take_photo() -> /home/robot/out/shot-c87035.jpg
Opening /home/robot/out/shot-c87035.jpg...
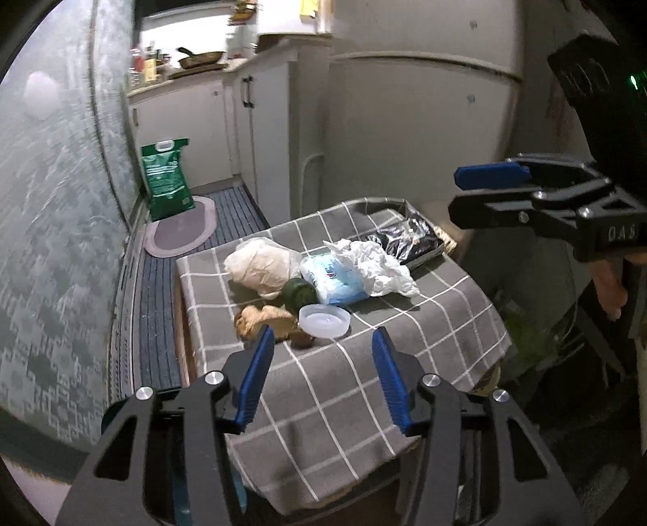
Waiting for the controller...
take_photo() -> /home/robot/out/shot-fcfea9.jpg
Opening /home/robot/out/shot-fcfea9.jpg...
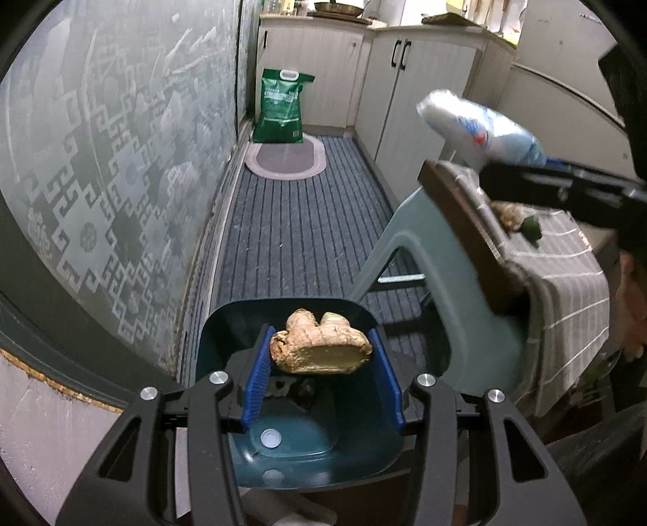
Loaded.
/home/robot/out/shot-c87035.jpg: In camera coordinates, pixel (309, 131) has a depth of 0.525m.
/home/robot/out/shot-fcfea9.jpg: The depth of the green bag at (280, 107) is 1.055m.
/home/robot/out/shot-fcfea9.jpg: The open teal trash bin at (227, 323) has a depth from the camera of 0.301m.
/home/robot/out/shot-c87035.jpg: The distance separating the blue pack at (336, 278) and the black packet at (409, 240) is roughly 0.091m.
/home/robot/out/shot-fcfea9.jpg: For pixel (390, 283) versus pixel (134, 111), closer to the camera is pixel (134, 111).
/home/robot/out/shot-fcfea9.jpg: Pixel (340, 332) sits 0.108m from the camera.
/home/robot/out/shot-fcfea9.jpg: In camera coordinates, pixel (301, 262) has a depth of 0.711m.
